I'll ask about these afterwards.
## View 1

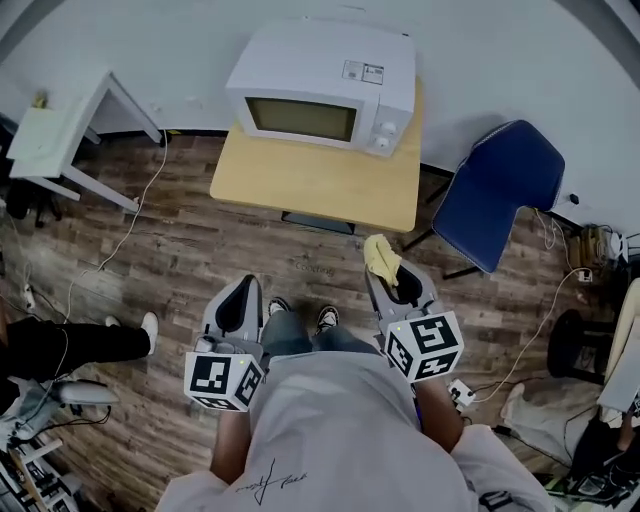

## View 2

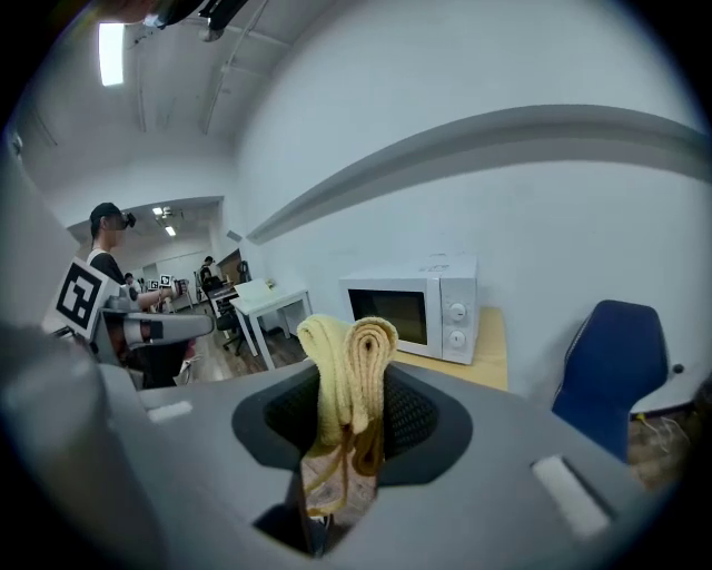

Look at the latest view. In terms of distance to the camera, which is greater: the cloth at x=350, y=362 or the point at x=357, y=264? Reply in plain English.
The point at x=357, y=264.
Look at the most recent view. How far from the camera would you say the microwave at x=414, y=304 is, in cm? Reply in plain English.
About 44.4 cm from the camera.
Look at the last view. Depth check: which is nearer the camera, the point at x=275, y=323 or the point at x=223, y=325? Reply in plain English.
Going with the point at x=223, y=325.
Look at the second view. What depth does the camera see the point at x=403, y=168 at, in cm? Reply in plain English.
I'd estimate 74.0 cm.
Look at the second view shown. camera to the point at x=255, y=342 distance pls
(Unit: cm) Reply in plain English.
I'd say 206.6 cm.
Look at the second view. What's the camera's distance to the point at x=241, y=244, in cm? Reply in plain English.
The camera is 211.3 cm from the point at x=241, y=244.
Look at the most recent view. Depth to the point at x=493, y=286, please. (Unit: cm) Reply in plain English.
That's 61.7 cm.
